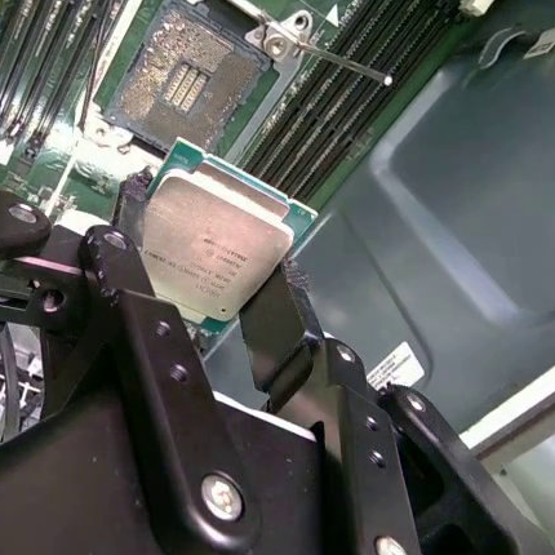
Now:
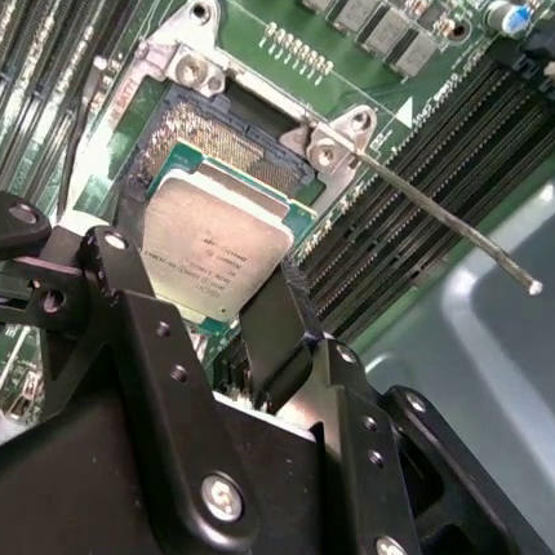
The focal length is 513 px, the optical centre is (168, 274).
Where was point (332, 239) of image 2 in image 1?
[285, 117]
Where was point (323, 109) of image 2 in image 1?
[274, 13]
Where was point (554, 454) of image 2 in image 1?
[430, 235]
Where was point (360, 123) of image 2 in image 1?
[301, 24]
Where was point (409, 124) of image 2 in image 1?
[336, 24]
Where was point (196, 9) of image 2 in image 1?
out of view
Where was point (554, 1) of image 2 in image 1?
out of view
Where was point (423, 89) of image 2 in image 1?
out of view
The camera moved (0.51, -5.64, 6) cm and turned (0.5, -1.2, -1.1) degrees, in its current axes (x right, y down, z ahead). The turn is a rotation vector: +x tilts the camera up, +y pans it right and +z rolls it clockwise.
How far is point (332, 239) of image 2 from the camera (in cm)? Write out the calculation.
Same point in image 1: (285, 117)
Lens distortion: small
With the camera's turn undone = (285, 117) rotated by (-0.5, 1.2, 1.1) degrees = (299, 123)
Shift in y = 123 − 239 = -116 px
Pixels from centre = 123 − 274 = -151 px
Depth = (focal length × move down − pixels from centre × move ahead) / shift = (513 × (-5.64) − (-151) × 6) / (-116) = (-2893.32 − (-906)) / (-116) = -1987.32 / (-116) = 17.1 cm
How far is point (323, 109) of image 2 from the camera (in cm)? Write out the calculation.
Same point in image 1: (274, 13)
Lens distortion: small
With the camera's turn undone = (274, 13) rotated by (-0.5, 1.2, 1.1) degrees = (290, 20)
Shift in y = 20 − 109 = -89 px
Pixels from centre = 20 − 274 = -254 px
Depth = (focal length × move down − pixels from centre × move ahead) / shift = (513 × (-5.64) − (-254) × 6) / (-89) = (-2893.32 − (-1524)) / (-89) = -1369.32 / (-89) = 15.4 cm
